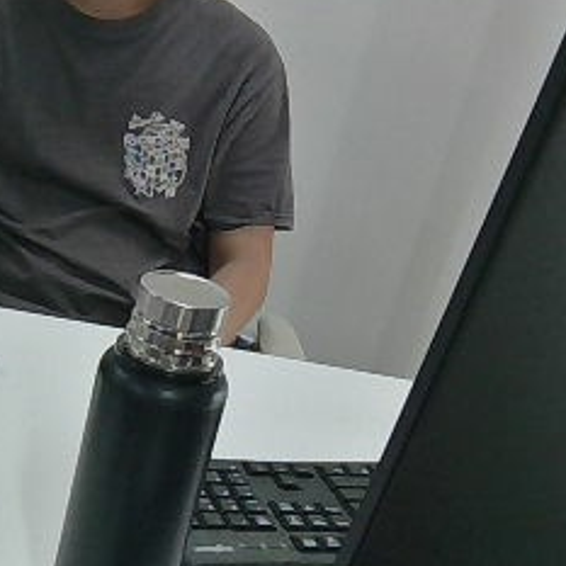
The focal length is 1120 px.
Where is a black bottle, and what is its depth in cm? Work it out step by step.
Pixel: (161, 389)
Edges: (79, 454), (197, 483)
Span in pixels = √((197 − 79)² + (483 − 454)²) = 122 px
True span ≈ 6.5 cm
Distance from the camera = focal length × true span / span in pixels = 1120 × 6.5 / 122 = 59.7 cm
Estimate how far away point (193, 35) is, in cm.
135.6
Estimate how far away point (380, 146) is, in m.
2.312
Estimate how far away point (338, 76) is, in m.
2.232
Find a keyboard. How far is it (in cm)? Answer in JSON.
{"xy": [273, 518], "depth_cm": 80.5}
